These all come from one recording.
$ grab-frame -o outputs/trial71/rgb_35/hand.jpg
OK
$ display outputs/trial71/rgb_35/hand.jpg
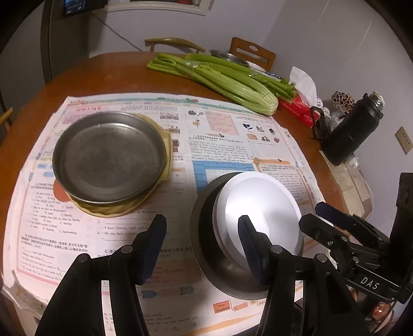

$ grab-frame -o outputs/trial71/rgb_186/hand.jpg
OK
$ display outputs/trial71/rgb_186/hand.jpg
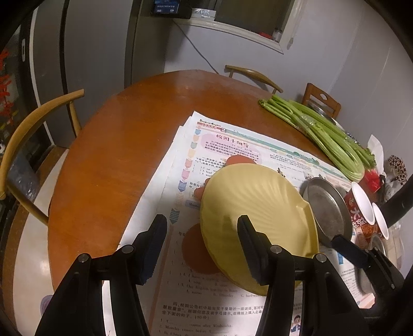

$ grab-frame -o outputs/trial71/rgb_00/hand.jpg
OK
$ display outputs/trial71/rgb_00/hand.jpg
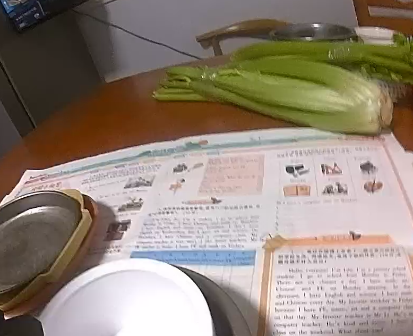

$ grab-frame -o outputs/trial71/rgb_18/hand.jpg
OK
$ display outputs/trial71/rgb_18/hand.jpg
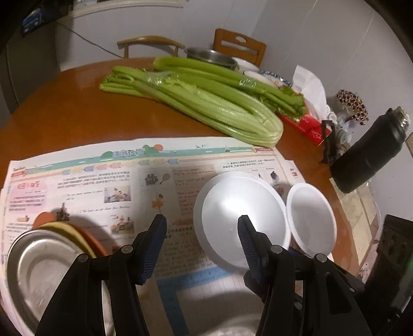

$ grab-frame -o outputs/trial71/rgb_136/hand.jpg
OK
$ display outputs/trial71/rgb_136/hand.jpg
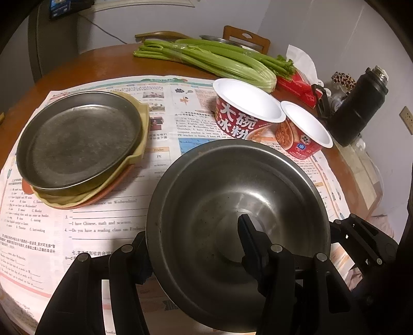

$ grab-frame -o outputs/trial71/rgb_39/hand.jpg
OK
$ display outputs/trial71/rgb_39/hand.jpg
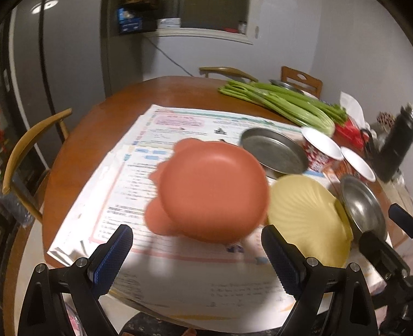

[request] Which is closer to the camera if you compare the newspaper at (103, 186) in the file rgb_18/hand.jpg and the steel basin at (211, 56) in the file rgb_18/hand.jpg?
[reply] The newspaper.
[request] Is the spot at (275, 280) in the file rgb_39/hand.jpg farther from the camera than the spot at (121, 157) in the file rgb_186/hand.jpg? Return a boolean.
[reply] False
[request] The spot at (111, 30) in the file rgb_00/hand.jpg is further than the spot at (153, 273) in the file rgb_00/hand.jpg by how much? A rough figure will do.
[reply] 124 cm.
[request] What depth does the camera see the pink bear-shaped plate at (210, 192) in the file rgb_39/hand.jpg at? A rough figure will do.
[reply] 21 cm.
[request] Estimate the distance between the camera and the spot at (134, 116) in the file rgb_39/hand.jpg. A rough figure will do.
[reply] 36 cm.
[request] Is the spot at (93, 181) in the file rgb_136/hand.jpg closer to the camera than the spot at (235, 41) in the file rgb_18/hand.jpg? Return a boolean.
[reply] True
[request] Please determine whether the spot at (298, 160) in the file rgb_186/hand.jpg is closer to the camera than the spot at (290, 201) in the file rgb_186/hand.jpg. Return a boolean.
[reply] False
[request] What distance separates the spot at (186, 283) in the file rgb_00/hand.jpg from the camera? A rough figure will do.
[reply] 16 cm.
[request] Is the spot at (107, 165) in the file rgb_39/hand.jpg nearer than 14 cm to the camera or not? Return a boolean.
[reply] False
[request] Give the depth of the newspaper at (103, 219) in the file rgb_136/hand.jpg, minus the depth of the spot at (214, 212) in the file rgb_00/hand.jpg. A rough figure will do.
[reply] -17 cm.
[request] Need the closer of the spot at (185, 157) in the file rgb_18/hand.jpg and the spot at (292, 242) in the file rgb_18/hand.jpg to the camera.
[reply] The spot at (292, 242) in the file rgb_18/hand.jpg.
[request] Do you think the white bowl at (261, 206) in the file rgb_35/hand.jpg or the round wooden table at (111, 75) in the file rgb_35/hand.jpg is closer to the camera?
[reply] The white bowl.
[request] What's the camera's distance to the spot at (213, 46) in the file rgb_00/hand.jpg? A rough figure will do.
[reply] 142 cm.
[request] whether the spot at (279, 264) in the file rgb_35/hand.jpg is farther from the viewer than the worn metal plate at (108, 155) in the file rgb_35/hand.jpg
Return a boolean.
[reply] False
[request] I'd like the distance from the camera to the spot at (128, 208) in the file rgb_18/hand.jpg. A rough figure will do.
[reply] 17 cm.
